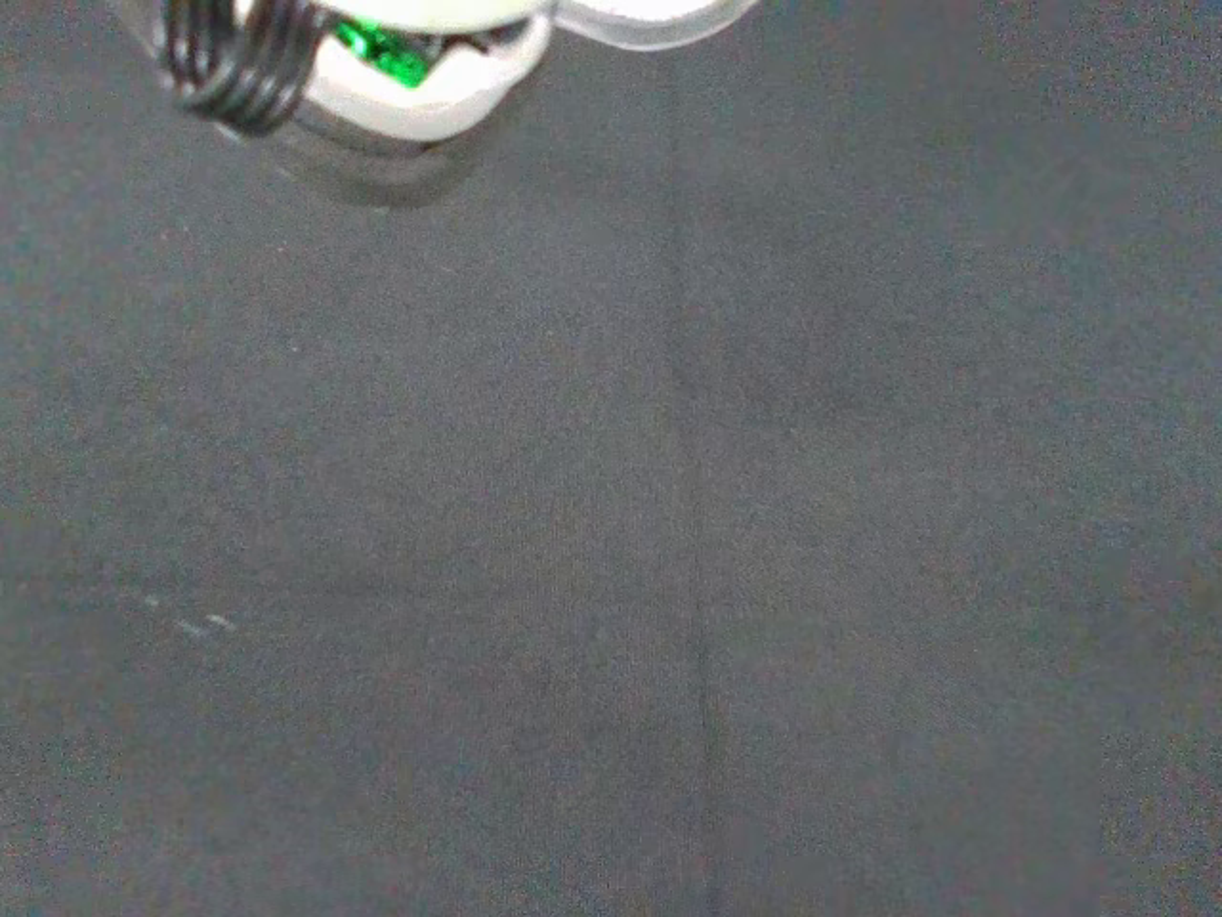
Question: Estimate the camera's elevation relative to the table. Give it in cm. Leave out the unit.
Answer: 22.5

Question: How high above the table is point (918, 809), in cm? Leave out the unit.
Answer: 0.0

